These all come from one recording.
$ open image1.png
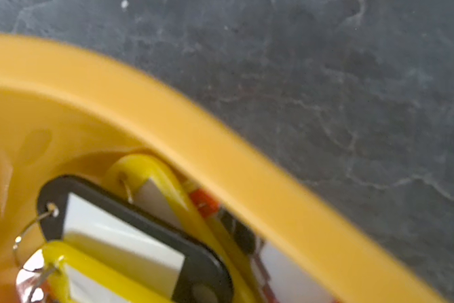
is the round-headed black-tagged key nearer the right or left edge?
left
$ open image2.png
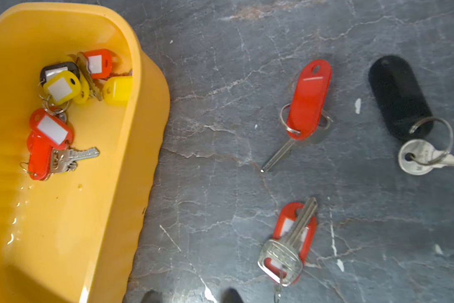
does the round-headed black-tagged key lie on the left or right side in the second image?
right
